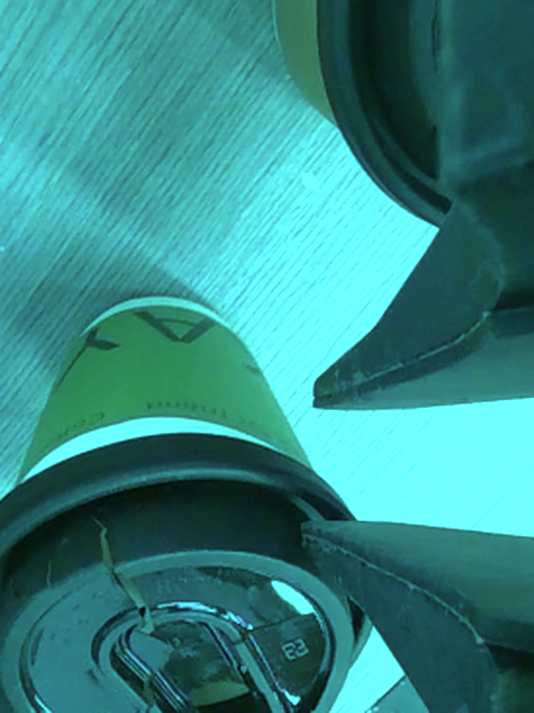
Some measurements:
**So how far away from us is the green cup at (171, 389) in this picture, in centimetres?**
16.5 centimeters or so.

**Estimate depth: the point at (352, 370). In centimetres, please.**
The depth is 11.8 centimeters.

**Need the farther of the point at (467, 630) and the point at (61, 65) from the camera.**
The farther one is the point at (61, 65).

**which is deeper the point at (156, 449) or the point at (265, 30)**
The point at (265, 30) is farther.

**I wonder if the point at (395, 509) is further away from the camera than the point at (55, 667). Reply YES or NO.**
YES

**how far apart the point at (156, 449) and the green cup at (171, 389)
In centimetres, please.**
About 2.9 centimeters apart.

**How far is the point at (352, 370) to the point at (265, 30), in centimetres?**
approx 14.5 centimeters

